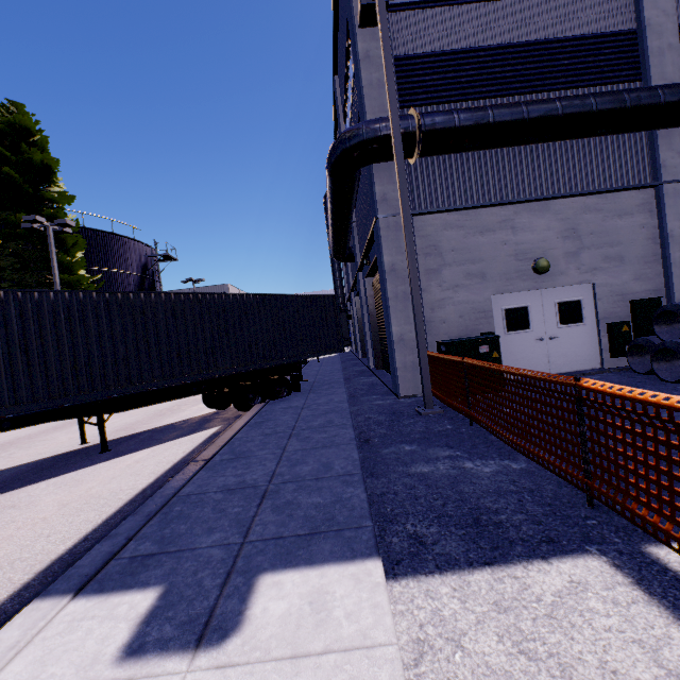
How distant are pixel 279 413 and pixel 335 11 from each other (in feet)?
53.0

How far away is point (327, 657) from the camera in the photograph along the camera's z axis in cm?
197

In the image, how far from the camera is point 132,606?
2574mm

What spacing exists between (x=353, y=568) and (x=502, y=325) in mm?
8773

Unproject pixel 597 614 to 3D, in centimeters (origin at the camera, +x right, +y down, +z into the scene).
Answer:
(166, 177, 219)

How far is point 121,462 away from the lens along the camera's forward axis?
716 centimetres

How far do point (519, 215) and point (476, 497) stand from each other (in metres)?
8.70

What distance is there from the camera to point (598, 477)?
10.6 ft

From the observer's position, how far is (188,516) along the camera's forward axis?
152 inches

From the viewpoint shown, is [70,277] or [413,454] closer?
[413,454]

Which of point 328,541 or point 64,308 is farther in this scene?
point 64,308

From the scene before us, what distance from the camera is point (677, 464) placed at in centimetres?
242

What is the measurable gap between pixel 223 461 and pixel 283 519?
2.44 meters

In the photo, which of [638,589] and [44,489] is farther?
[44,489]

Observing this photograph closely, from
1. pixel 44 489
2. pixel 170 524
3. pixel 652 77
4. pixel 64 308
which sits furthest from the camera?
pixel 652 77

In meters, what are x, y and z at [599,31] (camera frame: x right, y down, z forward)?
(7.37, -8.75, 9.64)

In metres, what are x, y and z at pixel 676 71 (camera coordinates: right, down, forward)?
(9.37, -7.48, 9.48)

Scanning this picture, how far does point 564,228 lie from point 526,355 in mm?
3757

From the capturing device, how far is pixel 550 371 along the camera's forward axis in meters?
9.87

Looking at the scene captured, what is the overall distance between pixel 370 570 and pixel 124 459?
6.84 meters

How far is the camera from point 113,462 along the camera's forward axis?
7.24 meters

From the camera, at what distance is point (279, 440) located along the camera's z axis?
643 centimetres

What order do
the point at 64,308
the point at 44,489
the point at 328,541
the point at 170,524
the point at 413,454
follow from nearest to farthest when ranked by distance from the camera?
the point at 328,541, the point at 170,524, the point at 413,454, the point at 44,489, the point at 64,308
